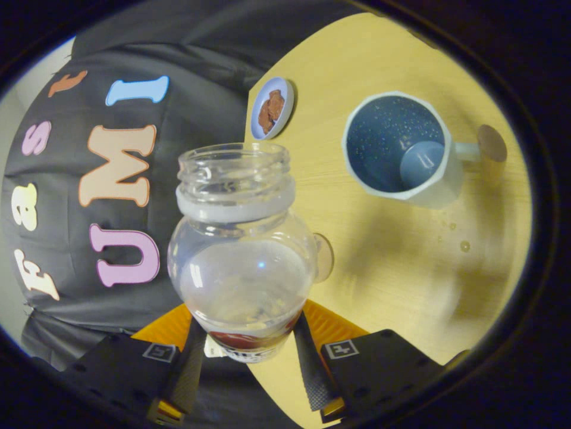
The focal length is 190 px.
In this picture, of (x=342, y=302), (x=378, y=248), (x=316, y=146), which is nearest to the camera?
(x=378, y=248)

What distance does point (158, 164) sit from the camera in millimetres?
553

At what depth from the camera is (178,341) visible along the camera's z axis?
0.066 metres

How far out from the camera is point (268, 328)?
0.079m

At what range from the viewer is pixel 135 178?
0.515 m

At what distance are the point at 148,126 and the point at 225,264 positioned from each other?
0.756 metres

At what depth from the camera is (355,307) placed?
0.720ft

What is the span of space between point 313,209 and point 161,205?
1.750ft

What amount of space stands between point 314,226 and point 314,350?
0.259m

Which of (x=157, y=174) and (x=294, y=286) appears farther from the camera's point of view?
(x=157, y=174)

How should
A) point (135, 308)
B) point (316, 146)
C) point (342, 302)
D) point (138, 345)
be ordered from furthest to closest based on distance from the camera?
point (135, 308) → point (316, 146) → point (342, 302) → point (138, 345)

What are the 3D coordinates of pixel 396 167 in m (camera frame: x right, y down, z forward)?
(0.119, -0.056, 0.176)

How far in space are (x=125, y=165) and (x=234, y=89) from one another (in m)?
0.563

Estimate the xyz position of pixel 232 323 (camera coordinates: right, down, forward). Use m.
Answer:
(-0.022, 0.056, 0.072)

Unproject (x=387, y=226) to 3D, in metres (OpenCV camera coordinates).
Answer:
(0.121, 0.014, 0.208)

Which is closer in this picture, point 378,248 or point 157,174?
point 378,248

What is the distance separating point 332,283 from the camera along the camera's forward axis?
0.874ft

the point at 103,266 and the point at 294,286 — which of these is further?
the point at 103,266

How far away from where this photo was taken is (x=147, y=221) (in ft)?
1.818

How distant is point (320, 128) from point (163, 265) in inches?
27.60

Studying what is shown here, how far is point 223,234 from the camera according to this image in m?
0.069

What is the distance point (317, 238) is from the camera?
1.008 ft
